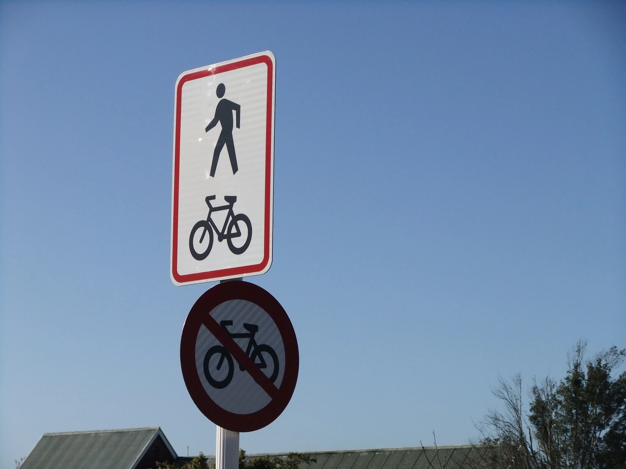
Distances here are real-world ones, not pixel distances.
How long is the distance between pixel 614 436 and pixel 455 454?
311 inches

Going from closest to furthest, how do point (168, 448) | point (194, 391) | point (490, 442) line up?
point (194, 391) < point (490, 442) < point (168, 448)

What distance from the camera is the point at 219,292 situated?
3.23 m

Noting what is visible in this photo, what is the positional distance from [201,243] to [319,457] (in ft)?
132

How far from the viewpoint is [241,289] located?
10.7 feet

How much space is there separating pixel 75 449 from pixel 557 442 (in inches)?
1034

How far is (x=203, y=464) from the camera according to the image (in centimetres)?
2258

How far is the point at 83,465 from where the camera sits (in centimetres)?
4200

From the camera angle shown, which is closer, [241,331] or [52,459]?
[241,331]

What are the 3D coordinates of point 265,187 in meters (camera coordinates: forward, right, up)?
(3.35, -0.20, 0.20)

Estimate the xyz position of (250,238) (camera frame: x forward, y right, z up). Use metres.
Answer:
(3.31, -0.27, -0.02)

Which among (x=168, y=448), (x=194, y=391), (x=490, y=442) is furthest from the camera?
(x=168, y=448)

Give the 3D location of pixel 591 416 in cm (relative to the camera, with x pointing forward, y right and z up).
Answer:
(3644, 1315, -860)

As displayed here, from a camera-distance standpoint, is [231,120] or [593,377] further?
[593,377]

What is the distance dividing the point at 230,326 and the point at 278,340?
211mm

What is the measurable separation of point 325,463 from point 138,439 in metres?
10.2

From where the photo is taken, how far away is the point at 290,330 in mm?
3297

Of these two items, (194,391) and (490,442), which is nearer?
(194,391)

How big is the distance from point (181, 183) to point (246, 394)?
3.45ft

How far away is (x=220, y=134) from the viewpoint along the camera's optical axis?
354 centimetres

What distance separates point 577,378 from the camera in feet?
118

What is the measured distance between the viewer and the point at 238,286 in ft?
10.7

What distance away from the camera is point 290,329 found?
3.30 metres
